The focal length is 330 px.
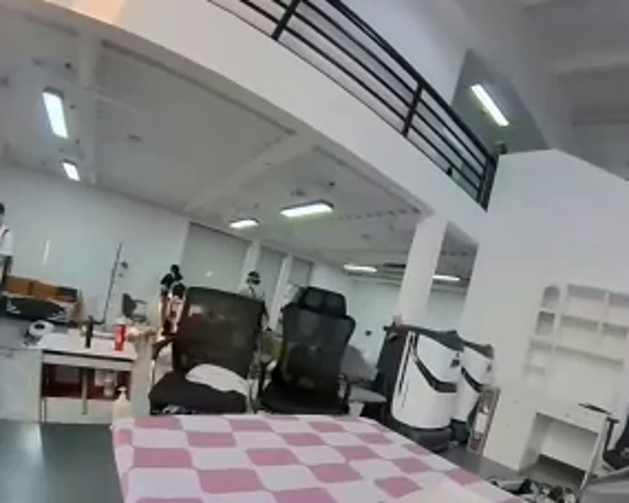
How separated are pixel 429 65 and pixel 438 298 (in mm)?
3828

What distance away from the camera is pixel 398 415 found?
2.426m

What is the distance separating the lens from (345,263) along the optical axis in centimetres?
644.2

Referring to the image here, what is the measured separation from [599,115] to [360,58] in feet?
15.687

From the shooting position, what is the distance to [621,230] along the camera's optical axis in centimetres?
252.8

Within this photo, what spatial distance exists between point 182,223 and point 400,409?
208.60 inches

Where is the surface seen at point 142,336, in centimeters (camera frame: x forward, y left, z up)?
(491.6, 259.3, -111.5)

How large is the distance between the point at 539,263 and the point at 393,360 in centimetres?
197.6

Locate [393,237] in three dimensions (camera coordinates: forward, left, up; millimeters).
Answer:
(5171, -1194, 248)

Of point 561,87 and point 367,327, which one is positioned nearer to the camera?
point 561,87

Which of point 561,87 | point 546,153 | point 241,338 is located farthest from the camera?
point 561,87

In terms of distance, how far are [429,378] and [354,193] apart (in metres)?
2.484

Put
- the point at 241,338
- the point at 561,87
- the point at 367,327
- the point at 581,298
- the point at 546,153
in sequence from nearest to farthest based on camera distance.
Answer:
the point at 241,338 → the point at 581,298 → the point at 546,153 → the point at 561,87 → the point at 367,327

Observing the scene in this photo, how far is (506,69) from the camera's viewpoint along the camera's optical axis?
4.147 m

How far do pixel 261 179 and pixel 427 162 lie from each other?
2.131 m

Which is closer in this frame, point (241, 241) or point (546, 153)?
point (546, 153)

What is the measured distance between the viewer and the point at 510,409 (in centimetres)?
241.8

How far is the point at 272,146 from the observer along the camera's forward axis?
3604 millimetres

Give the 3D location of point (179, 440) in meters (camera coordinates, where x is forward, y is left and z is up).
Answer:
(0.498, 0.237, -0.287)

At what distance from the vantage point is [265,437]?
573 mm

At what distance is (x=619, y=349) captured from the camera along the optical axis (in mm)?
2142

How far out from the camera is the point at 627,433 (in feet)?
5.480

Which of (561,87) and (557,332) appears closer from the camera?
(557,332)
